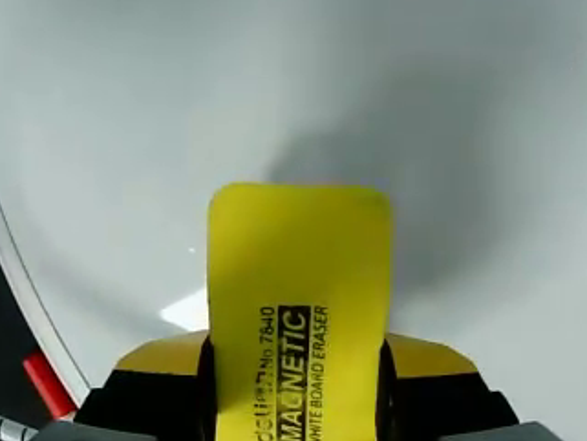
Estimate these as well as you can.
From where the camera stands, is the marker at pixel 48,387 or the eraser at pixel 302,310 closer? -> The closer one is the eraser.
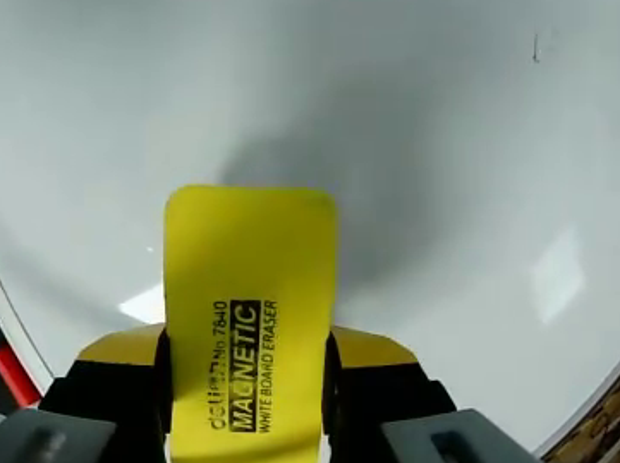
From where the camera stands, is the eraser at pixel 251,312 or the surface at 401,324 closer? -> The closer one is the eraser at pixel 251,312.
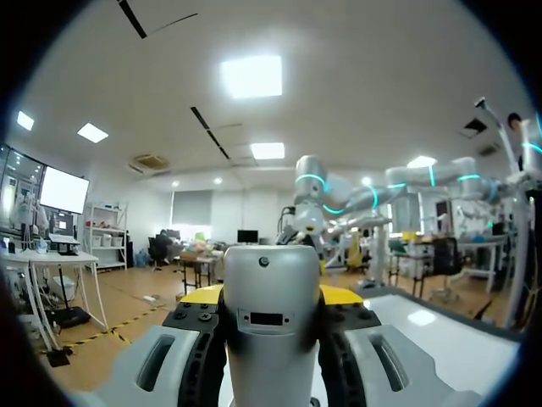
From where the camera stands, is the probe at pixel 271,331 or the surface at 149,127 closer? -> The closer one is the probe at pixel 271,331.
